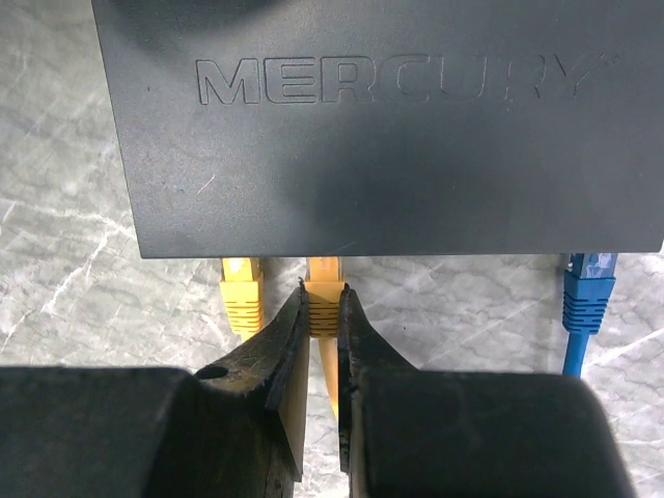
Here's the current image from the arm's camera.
Tell me how far into the scene the point at (576, 301) sits, measured from the camera. Report lengths in cm. Number only.
13.7
How much is the distance from the point at (597, 58) to the point at (592, 163), in cm? Number only.
2.7
Given the point at (597, 58) and the point at (217, 308), return the one farther from the camera.
point at (217, 308)
How far is the point at (321, 281) from where the picture was taken, in cm? Number only.
13.4
Tell me how far into the scene the point at (444, 376) sits, measured from the camera. Report lengths in cm. Number only.
3.4
How much distance separates the camera from the point at (640, 118), in cm? Number only.
10.8
what depth is the point at (592, 163) at
Report lengths in cm. Number only.
11.2
